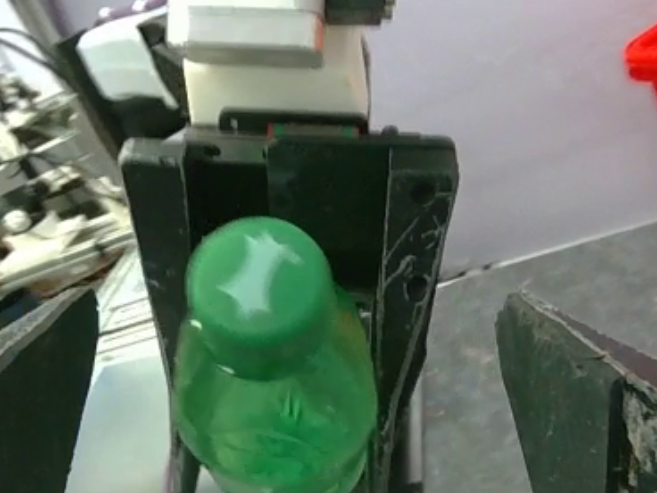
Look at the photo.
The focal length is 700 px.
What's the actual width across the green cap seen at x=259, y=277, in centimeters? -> around 3.0 cm
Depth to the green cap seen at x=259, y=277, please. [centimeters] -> around 14.5 cm
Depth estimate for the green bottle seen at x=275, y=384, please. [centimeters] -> around 15.8 cm
